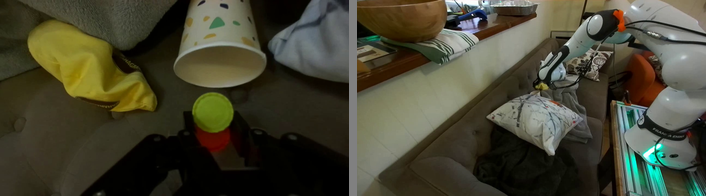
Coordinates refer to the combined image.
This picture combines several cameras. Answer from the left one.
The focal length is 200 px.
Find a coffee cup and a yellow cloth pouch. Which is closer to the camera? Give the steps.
Coffee cup: pixel (218, 30), depth ≈ 17.8 cm
Yellow cloth pouch: pixel (89, 62), depth ≈ 21.5 cm
Comparison: 17.8 < 21.5
Answer: coffee cup
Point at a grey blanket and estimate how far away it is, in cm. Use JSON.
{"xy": [117, 16], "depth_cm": 20.8}
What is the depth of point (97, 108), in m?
0.28
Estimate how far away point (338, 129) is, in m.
0.20
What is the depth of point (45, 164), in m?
0.26
